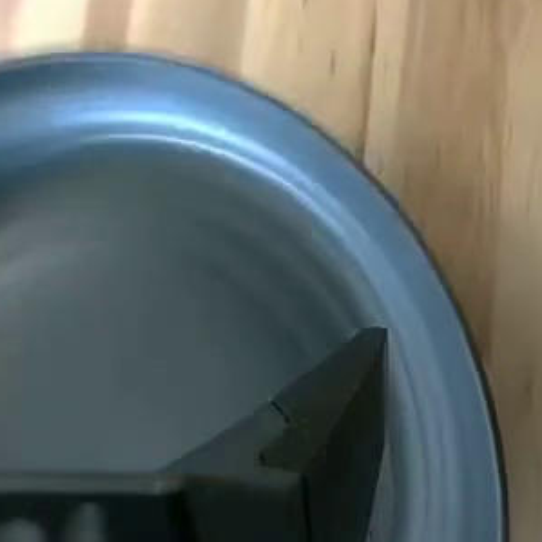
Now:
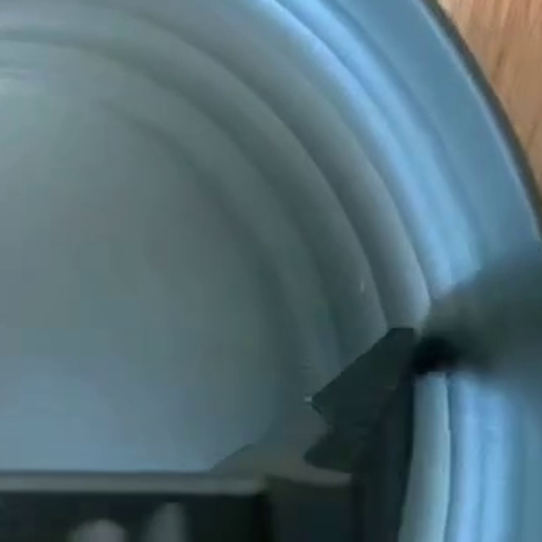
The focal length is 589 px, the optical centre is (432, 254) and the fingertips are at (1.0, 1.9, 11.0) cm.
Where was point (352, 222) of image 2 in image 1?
[337, 300]
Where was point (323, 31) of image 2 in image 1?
[305, 188]
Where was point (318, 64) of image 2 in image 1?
[305, 207]
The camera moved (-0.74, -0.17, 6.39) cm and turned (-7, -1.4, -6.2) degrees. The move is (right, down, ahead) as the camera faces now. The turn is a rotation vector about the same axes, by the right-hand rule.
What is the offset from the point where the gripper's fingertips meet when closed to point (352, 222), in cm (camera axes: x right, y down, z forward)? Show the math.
In image 1: (337, 300)
Lens distortion: small
Corrected for the turn = (337, 300) rotated by (7, 1.4, 6.2) degrees = (351, 218)
Disparity in y = 218 − 222 = -4 px, too small to triangulate
Estimated depth ≈ 10.6 cm
Right of the camera = (x − centre x) × depth / focal length = (352 − 432) × 10.6 / 589 = -1.4 cm
Down from the camera = (y − centre y) × depth / focal length = (222 − 254) × 10.6 / 589 = -0.6 cm
Offset = (right, down, depth) − fingertips = (-1.4, -0.6, 10.6) − (1.0, 1.9, 11.0) = (-2.4, -2.5, -0.4) cm
Is that point where the fingertips would close? no
